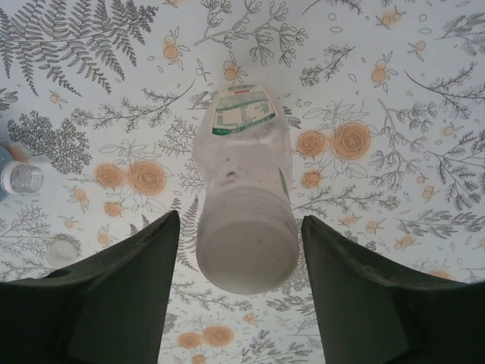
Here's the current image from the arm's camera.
Question: First claim: the slim green-and-white bottle at 244,197 is nearer the camera than the loose cap at 62,249. Second claim: the loose cap at 62,249 is nearer the camera than the slim green-and-white bottle at 244,197. Which is false, the second claim or the first claim?
Answer: the second claim

Question: Suppose the loose cap at 62,249 gets flicked horizontally so it crosses the whole picture before leaving. Does it go left or right?
Answer: right

Question: Would a gripper moving from the loose cap at 62,249 to the slim green-and-white bottle at 244,197 need to go rightward in the frame?
Answer: yes

